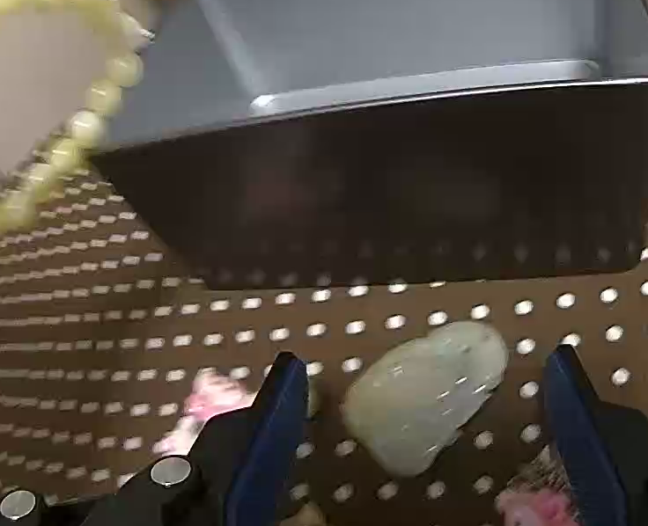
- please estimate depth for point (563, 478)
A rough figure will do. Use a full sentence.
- The distance from the camera to point (563, 478) is 11cm.
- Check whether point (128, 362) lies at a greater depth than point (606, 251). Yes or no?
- yes
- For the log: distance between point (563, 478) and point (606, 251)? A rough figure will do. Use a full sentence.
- Going straight from point (563, 478) to point (606, 251) covers 6cm.
